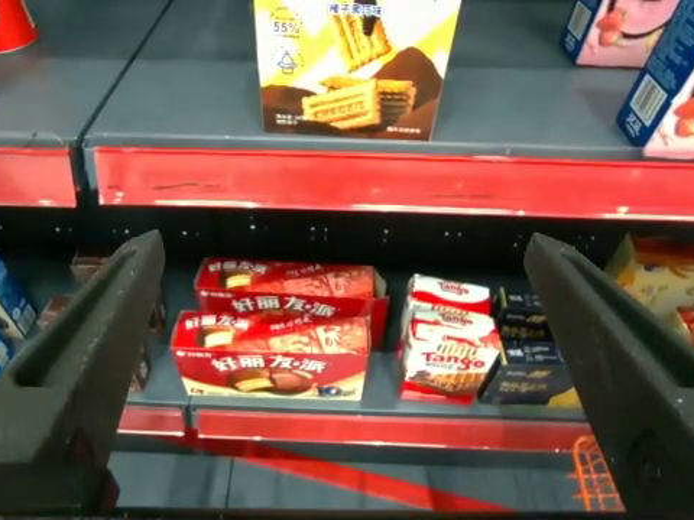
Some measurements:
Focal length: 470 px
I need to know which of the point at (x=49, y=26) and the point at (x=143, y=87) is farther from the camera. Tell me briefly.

The point at (x=49, y=26) is the more distant one.

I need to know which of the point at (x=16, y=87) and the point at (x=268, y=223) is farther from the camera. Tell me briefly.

The point at (x=268, y=223) is the more distant one.

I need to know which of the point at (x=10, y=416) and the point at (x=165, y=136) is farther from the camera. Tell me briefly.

The point at (x=165, y=136) is the more distant one.

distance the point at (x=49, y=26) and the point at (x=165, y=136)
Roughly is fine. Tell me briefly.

Approximately 26 centimeters.

